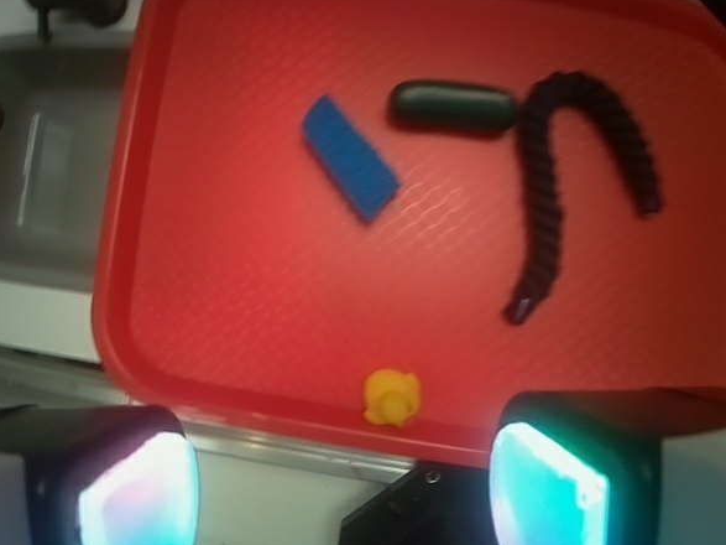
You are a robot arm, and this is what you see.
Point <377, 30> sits 24.7 centimetres from the camera.
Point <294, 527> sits 24.3 centimetres from the camera.
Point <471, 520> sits 21.7 centimetres from the camera.
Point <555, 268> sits 22.8 centimetres from the camera.
